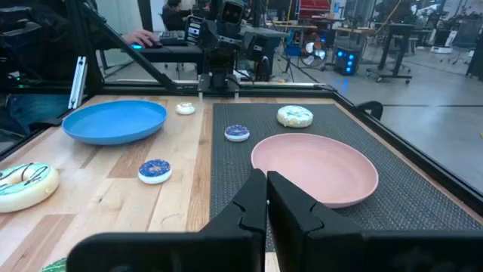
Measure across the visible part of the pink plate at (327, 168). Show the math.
True span: about 19.6 cm
Opposite edges: (266, 138), (371, 193)
Span in pixels = sqrt((371 - 266)^2 + (193 - 138)^2) = 119 px
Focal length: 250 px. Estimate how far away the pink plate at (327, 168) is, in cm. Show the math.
Distance from the camera = focal length * true span / span in pixels = 250 * 19.6 / 119 = 41.2 cm
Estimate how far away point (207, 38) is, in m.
0.516
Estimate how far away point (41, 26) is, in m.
0.768
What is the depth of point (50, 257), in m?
0.256
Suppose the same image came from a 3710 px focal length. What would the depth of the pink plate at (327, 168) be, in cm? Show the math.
Distance from the camera = focal length * true span / span in pixels = 3710 * 19.6 / 119 = 611.1 cm
